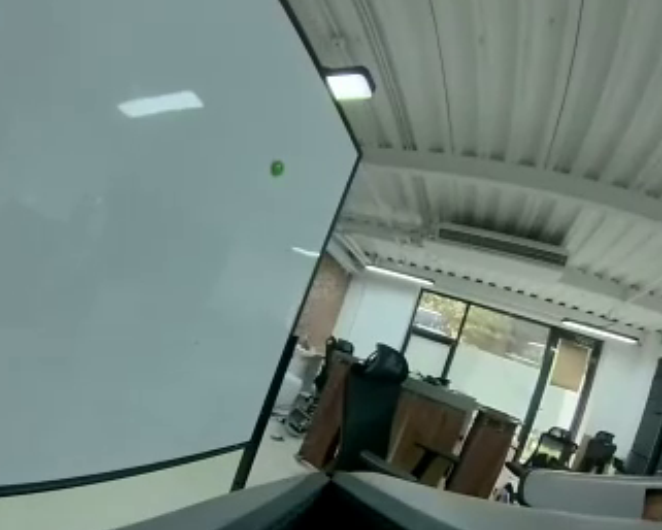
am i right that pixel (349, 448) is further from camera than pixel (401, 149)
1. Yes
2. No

2

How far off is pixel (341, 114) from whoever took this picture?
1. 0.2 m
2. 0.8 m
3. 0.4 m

2

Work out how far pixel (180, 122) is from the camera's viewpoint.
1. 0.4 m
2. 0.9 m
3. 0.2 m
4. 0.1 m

1

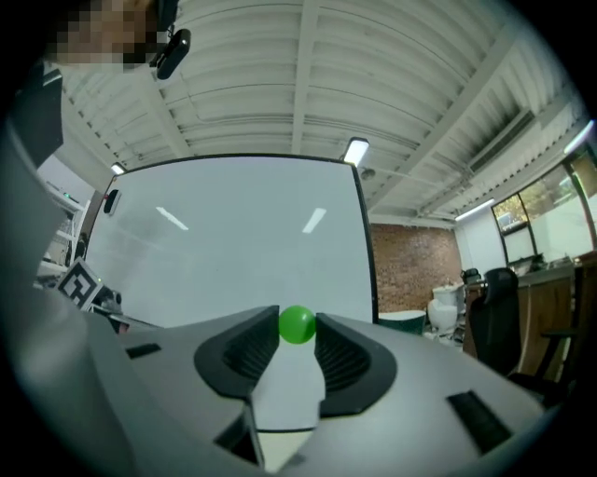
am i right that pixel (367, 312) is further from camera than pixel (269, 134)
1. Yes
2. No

2

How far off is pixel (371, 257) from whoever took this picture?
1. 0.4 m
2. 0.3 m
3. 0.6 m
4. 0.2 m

1

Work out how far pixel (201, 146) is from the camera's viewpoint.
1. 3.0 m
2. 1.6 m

2

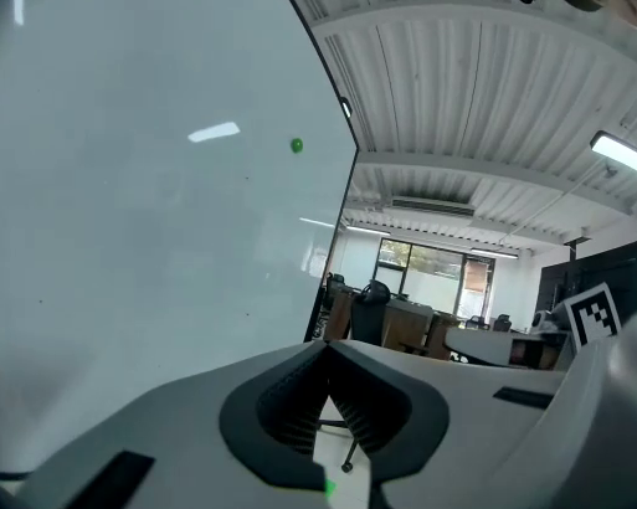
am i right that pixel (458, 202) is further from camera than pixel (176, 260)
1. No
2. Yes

2

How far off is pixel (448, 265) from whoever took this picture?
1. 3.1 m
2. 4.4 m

2

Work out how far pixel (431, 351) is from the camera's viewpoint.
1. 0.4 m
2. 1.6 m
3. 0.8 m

2

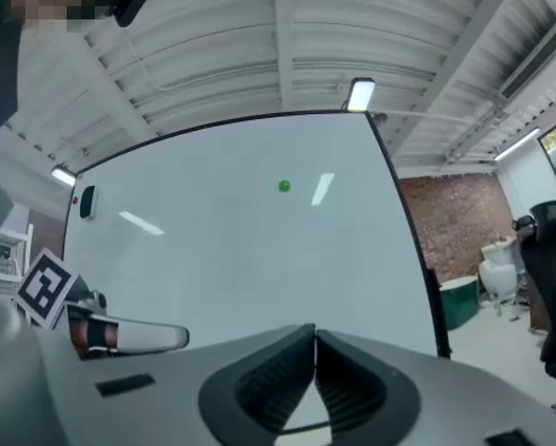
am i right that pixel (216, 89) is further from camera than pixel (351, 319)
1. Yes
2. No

1

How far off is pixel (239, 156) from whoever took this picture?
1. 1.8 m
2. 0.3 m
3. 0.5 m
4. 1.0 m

3

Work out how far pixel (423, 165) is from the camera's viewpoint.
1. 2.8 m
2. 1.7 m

1

